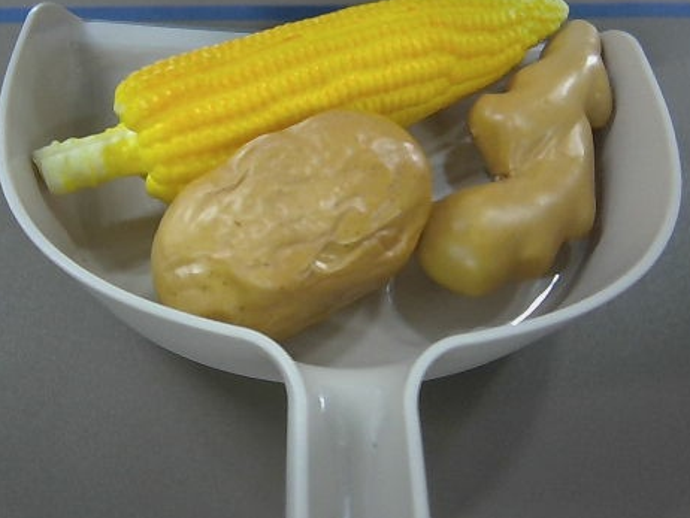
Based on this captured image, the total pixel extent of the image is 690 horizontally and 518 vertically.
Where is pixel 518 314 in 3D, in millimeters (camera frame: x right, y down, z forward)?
(61, 19, 249)

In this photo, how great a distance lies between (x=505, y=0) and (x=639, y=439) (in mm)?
166

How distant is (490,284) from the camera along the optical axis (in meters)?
0.23

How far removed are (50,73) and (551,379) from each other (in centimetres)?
21.6

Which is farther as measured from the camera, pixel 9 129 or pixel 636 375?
pixel 636 375

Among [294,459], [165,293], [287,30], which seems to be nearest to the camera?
[294,459]

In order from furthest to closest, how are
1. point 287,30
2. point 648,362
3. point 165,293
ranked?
point 648,362
point 287,30
point 165,293

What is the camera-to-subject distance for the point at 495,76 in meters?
0.26

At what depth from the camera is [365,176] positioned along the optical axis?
0.692ft

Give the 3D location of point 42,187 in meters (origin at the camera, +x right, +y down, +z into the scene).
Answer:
(-0.102, -0.024, 0.230)

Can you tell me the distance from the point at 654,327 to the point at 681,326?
0.42 inches

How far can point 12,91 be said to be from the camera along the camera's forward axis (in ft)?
0.74

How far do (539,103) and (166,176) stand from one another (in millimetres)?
133

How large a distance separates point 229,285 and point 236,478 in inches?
2.94

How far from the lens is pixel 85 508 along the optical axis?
224 mm

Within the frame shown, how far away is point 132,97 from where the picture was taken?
221 millimetres

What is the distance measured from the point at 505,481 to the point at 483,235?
0.277ft

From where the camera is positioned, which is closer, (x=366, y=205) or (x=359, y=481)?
(x=359, y=481)

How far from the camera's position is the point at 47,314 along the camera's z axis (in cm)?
25.4

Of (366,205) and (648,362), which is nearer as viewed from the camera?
(366,205)

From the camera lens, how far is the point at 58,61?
10.13 inches

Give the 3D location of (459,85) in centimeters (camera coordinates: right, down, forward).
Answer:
(4.2, -6.3, 25.5)

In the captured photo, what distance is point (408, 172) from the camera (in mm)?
215
